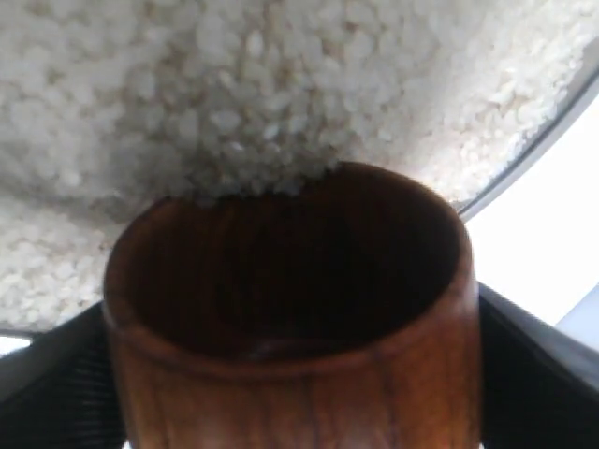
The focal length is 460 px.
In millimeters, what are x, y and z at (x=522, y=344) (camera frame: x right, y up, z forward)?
(39, -24, 81)

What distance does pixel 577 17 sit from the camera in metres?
0.127

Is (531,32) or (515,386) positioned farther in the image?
(531,32)

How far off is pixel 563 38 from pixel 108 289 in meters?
0.134

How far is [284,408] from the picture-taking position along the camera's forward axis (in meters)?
0.064

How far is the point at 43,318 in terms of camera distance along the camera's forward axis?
0.124m

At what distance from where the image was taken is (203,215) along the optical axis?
109mm

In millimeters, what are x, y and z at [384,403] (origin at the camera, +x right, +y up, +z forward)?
(13, -29, 68)

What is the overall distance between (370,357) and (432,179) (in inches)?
3.67

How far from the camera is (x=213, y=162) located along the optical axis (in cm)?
10.4

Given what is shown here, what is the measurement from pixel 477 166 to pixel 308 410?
0.373ft

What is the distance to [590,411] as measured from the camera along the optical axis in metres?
0.068

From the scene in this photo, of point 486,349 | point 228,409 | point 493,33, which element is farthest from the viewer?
point 493,33

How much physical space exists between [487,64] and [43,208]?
11.5 cm

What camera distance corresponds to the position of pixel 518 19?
119 millimetres

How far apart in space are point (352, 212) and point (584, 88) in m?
0.092

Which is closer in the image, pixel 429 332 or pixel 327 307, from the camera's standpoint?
pixel 429 332

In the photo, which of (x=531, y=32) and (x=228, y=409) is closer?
(x=228, y=409)

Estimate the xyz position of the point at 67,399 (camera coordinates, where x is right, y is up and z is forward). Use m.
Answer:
(-0.038, -0.032, 0.078)

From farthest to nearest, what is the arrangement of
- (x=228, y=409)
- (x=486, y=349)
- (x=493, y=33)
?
(x=493, y=33)
(x=486, y=349)
(x=228, y=409)

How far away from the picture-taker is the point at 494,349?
0.291 ft

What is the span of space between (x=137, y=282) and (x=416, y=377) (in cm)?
5.5

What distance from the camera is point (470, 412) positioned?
8.5cm
